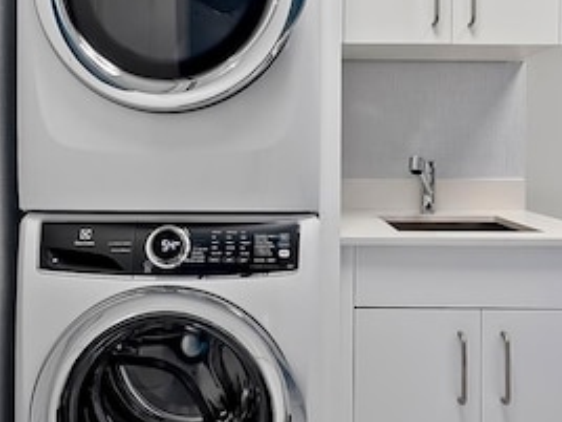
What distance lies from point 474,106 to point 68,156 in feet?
4.49

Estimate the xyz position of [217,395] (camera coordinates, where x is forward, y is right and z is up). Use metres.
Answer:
(1.72, -0.14, -0.39)

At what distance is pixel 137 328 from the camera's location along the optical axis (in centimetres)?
166

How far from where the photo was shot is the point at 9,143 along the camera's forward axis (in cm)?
177

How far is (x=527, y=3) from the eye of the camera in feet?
6.80

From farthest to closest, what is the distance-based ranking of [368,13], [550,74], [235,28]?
[550,74] → [368,13] → [235,28]

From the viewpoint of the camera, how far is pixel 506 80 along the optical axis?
8.23ft

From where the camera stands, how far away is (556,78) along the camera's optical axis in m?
3.52

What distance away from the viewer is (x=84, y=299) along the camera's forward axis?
166 centimetres

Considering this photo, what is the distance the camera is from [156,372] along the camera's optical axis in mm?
1713

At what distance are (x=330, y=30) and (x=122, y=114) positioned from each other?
1.57 ft

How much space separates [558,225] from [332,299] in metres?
0.72

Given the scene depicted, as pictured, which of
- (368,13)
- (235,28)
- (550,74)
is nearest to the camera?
(235,28)

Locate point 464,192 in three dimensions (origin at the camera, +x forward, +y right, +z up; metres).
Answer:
(2.53, 0.58, 0.06)

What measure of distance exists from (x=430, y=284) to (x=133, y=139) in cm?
74

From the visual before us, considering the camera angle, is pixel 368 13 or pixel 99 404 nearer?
pixel 99 404

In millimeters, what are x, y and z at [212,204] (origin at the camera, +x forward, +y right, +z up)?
(1703, -145, 15)

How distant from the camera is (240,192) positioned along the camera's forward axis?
1700 mm

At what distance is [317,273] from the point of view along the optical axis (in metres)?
1.69

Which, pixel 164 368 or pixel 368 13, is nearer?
pixel 164 368

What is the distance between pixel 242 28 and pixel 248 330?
621 mm

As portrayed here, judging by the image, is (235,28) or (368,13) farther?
(368,13)

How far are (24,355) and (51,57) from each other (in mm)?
620
